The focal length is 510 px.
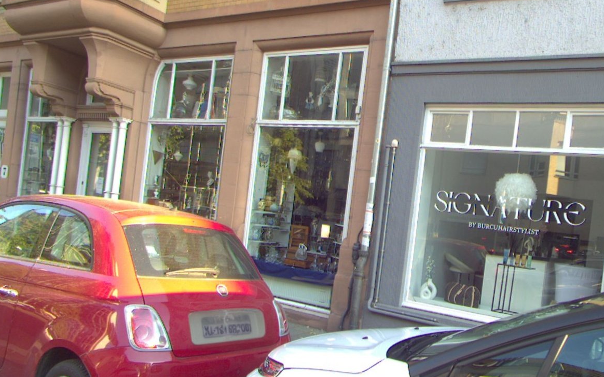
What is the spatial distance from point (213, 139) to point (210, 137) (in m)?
0.17

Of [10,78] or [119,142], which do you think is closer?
[119,142]

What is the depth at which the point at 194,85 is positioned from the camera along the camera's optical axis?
9.74 metres

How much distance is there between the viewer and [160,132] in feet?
33.1

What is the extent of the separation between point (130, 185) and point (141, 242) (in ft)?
21.7

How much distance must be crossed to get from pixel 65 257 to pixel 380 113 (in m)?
4.36

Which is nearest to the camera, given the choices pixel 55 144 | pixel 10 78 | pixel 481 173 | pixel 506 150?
pixel 506 150

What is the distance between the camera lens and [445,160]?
7.61m

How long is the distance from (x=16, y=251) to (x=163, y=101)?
6065 millimetres

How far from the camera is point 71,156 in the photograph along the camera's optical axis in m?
10.6

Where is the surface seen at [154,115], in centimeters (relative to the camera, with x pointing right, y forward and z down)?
(-262, 997, -125)

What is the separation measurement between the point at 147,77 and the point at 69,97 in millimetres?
1803

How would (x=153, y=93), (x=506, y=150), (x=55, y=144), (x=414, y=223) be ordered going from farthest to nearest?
(x=55, y=144) > (x=153, y=93) > (x=414, y=223) > (x=506, y=150)

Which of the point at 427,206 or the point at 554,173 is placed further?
the point at 554,173

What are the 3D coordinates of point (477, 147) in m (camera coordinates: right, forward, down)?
(2.13, 6.06, -0.48)

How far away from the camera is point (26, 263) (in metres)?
3.55

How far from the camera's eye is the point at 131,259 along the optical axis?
3.28 meters

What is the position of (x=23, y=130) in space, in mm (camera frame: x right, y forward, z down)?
(-5937, 12309, -1148)

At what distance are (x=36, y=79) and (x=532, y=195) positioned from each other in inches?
348

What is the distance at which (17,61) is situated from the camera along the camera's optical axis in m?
12.4

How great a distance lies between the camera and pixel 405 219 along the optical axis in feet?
21.2

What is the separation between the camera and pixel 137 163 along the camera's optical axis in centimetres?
975

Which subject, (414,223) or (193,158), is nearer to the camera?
(414,223)
